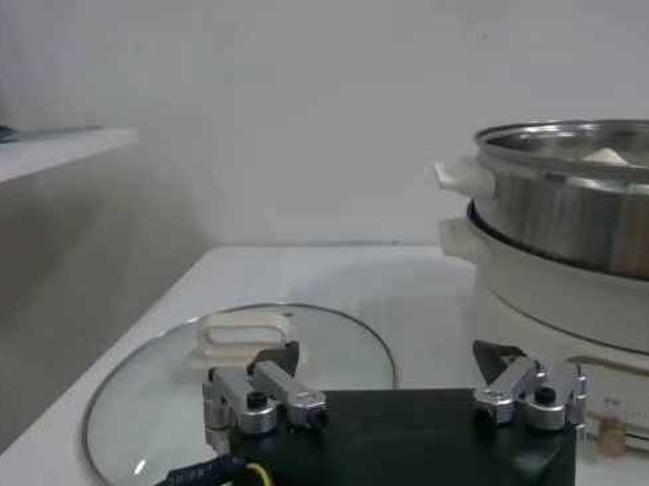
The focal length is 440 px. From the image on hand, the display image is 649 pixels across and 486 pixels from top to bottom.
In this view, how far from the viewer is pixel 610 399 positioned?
0.293 m

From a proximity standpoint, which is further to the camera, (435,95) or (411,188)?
(411,188)

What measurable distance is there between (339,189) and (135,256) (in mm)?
394

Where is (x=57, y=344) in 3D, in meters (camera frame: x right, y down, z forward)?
(-0.529, 0.202, 0.910)

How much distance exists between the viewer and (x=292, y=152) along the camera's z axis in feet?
2.338

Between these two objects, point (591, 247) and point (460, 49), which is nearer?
point (591, 247)

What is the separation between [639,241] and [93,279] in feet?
2.838

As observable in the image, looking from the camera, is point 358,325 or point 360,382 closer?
point 360,382

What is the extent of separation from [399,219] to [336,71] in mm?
255

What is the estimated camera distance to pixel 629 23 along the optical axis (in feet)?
1.899

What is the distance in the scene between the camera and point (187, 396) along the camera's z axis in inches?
16.40

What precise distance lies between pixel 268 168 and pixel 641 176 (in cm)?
56.6

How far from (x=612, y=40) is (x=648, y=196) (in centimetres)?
49.1

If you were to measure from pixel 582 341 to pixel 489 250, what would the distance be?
0.099m

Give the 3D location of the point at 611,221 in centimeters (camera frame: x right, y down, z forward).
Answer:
(18.2, -1.4, 25.9)

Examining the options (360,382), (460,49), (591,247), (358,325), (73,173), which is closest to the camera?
(591,247)

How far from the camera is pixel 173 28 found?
669 mm

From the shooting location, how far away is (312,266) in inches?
26.82

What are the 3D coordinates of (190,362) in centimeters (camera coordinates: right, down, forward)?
(-12.7, 11.4, 42.7)

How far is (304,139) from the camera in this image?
0.702 m

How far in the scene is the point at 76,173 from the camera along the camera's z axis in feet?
2.544

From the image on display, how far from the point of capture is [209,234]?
2.570 feet

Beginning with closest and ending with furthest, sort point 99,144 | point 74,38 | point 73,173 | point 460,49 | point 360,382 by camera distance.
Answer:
point 360,382 → point 99,144 → point 460,49 → point 74,38 → point 73,173
